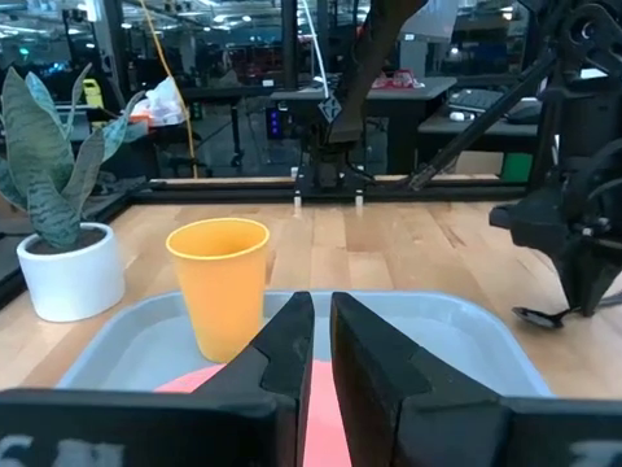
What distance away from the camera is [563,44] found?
0.364 meters

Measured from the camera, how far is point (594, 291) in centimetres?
39.0

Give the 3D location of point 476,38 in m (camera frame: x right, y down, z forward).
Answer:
(1.314, -1.559, 3.444)

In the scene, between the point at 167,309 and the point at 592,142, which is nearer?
the point at 592,142

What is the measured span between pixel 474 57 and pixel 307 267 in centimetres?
354.8

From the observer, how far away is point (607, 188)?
34.4cm

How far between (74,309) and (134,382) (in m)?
0.134

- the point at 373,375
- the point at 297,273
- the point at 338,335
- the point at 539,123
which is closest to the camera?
the point at 373,375

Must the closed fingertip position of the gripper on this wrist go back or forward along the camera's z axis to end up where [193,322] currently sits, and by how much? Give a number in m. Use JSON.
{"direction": "forward", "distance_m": 0.239}

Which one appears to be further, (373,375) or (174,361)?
(174,361)

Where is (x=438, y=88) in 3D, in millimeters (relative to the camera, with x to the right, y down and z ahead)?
(377, -430, 1277)

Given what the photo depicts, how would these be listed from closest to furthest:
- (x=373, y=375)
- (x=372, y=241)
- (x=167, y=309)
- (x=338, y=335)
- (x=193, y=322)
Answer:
(x=373, y=375) < (x=338, y=335) < (x=193, y=322) < (x=167, y=309) < (x=372, y=241)

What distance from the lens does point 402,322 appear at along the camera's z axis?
0.416 metres

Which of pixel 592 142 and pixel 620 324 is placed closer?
pixel 592 142

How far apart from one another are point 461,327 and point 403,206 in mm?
361

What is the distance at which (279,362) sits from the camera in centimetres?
6.8

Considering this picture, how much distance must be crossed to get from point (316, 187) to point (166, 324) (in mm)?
428

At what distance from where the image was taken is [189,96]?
3371mm

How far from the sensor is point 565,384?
343 millimetres

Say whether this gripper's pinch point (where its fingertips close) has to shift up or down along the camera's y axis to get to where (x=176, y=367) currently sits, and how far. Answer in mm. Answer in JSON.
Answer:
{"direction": "down", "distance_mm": 94}

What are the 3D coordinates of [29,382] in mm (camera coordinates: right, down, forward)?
(-236, 124, 331)

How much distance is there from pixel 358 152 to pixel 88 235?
477 millimetres

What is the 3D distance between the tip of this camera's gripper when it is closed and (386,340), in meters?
0.035

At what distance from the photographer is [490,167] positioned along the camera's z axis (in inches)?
43.13

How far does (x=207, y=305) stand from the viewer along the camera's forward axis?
1.094ft

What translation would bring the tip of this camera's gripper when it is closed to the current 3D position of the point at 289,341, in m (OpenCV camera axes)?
(-0.006, -0.001, -0.034)

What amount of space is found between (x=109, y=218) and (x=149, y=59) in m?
3.059
